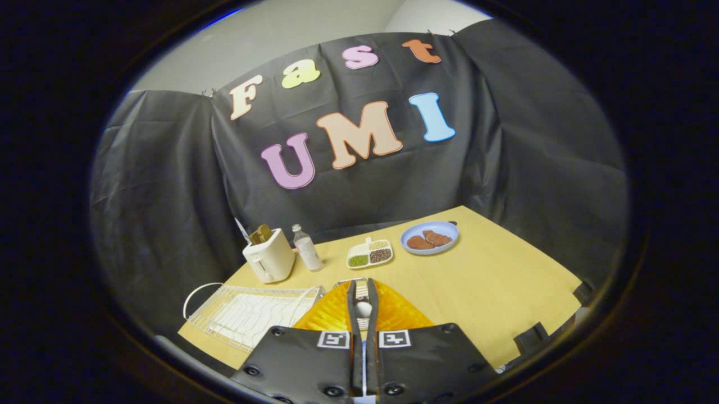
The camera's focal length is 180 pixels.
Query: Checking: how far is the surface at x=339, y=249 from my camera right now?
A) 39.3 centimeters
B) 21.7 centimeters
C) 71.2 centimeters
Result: C)
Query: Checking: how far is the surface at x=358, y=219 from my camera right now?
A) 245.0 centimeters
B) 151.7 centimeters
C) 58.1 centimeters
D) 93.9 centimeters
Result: D)
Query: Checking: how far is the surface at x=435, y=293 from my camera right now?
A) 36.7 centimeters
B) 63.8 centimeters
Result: A)
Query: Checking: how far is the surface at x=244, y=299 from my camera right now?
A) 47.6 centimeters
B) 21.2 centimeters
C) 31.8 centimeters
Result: A)
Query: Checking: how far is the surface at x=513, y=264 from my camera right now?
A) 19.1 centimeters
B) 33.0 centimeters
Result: B)
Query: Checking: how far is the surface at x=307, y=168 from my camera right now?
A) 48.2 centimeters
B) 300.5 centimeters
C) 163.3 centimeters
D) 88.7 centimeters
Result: D)
